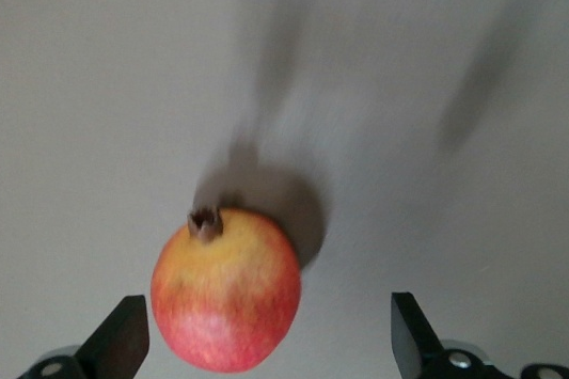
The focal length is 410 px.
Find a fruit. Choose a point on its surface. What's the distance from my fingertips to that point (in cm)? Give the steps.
Where the fingertips would meet: at (270, 301), depth ≈ 16.4 cm
Fruit: at (226, 289), depth ≈ 17.7 cm
Ahead = object depth - fingertip depth = 17.7 - 16.4 = 1.3 cm
Right of the fingertips ≈ -1.9 cm
Down from the fingertips ≈ 0.0 cm
Total distance = √(ahead² + right² + down²) = √(1.3² + (-1.9)² + 0.0²) = 2.3 cm
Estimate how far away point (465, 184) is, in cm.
19.6
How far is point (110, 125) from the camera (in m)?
0.222
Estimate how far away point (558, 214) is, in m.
0.193
